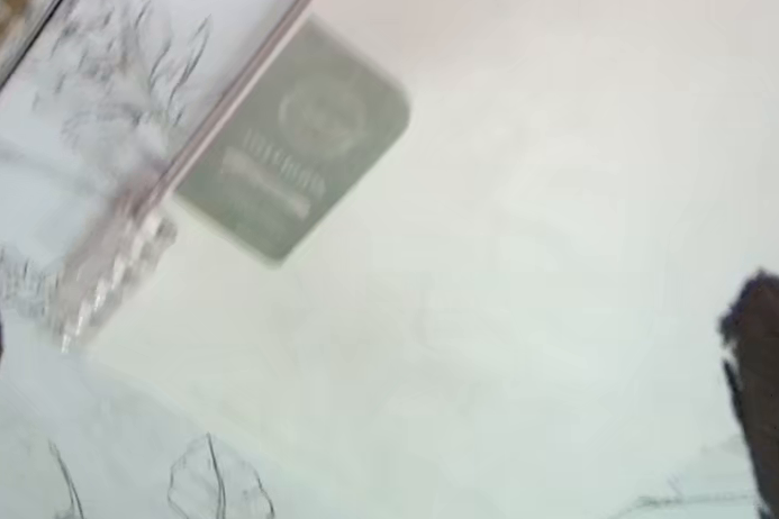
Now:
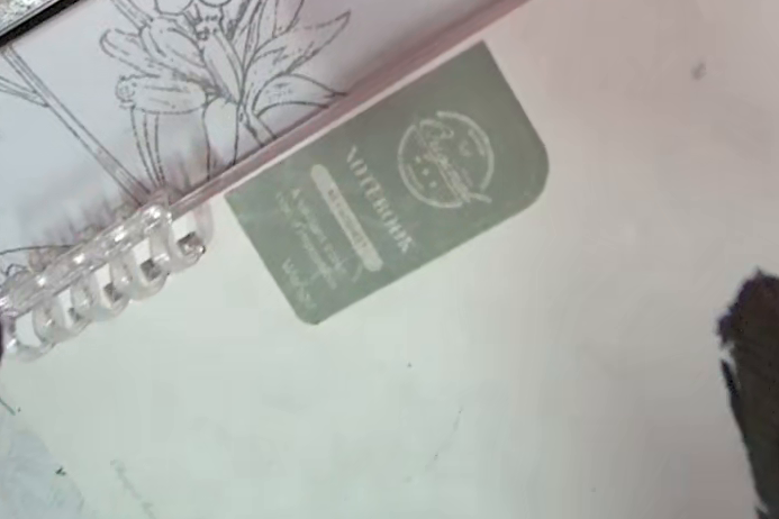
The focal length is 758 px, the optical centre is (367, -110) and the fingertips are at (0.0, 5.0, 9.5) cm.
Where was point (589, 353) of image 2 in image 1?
[508, 223]
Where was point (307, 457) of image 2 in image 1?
[320, 352]
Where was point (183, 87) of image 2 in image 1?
[112, 116]
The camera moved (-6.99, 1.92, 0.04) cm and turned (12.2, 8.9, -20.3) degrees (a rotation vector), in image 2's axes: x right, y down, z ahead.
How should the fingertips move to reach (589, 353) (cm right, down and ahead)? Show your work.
In image 1: (508, 223)
Lens distortion: small
Corrected for the turn = (508, 223) rotated by (-12.2, -8.9, 20.3) degrees = (231, 446)
Parallax in x = 231 − 589 = -358 px
Pixels from centre = 231 − 367 = -136 px
Depth = (focal length × move right − pixels from centre × move ahead) ÷ parallax = (758 × (-6.99) − (-136) × 0.04) ÷ (-358) = (-5298.42 − (-5.44)) ÷ (-358) = -5292.98 ÷ (-358) = 14.8 cm
Right of the camera ≈ 4.4 cm
Down from the camera ≈ 8.5 cm
From the fingertips = (right, down, depth) − fingertips = (4.4, 8.5, 14.8) − (0.0, 5.0, 9.5) = (4.4, 3.5, 5.3) cm
Between the fingers? no
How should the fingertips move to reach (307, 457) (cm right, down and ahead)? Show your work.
In image 1: (320, 352)
Lens distortion: small
Corrected for the turn = (320, 352) rotated by (-12.2, -8.9, 20.3) degrees = (-45, 554)
Parallax in x = -45 − 307 = -352 px
Pixels from centre = -45 − 367 = -412 px
Depth = (focal length × move right − pixels from centre × move ahead) ÷ parallax = (758 × (-6.99) − (-412) × 0.04) ÷ (-352) = (-5298.42 − (-16.48)) ÷ (-352) = -5281.94 ÷ (-352) = 15.0 cm
Right of the camera ≈ -1.2 cm
Down from the camera ≈ 10.6 cm
From the fingertips = (right, down, depth) − fingertips = (-1.2, 10.6, 15.0) − (0.0, 5.0, 9.5) = (-1.2, 5.6, 5.5) cm
Between the fingers? no
